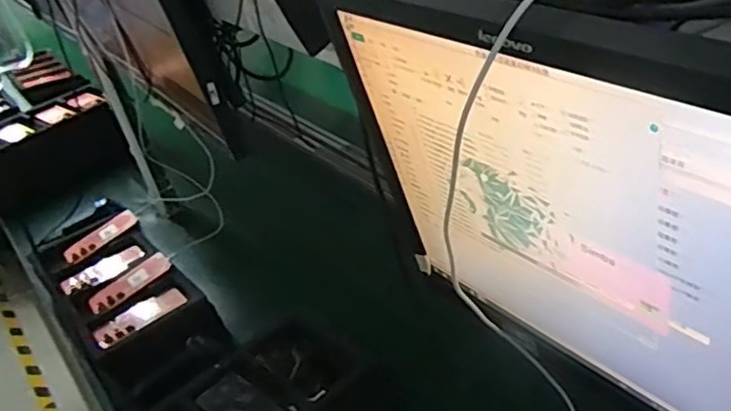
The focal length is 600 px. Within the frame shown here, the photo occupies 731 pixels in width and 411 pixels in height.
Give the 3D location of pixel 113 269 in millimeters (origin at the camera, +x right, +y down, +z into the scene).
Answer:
(-533, 147, 1406)

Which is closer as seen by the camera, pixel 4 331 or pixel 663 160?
pixel 663 160

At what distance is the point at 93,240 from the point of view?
1451mm

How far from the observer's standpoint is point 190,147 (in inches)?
65.52

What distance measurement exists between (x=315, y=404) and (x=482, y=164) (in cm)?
61.4

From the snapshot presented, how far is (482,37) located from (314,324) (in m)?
0.712

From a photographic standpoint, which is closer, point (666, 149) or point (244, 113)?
point (666, 149)

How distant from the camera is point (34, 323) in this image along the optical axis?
8.202 feet

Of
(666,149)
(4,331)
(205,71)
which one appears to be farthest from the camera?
(4,331)

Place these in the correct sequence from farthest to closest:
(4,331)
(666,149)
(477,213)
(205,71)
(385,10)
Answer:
(4,331) → (205,71) → (477,213) → (385,10) → (666,149)

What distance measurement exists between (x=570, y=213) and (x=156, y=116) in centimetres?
141.4

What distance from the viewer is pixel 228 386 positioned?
0.963 metres

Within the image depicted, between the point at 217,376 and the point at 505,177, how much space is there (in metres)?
0.729

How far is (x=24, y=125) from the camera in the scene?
2058mm

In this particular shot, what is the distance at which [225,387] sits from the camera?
961 mm

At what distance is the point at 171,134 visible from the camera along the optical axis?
1645 mm

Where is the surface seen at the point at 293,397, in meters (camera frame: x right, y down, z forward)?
(-0.108, 0.297, 0.926)

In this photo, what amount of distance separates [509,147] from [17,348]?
2.494m

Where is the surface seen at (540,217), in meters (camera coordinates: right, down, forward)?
(0.118, 0.008, 0.391)

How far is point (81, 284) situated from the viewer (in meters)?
1.369

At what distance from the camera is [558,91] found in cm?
31.2

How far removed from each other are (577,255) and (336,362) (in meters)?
0.623

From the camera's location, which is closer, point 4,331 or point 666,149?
point 666,149
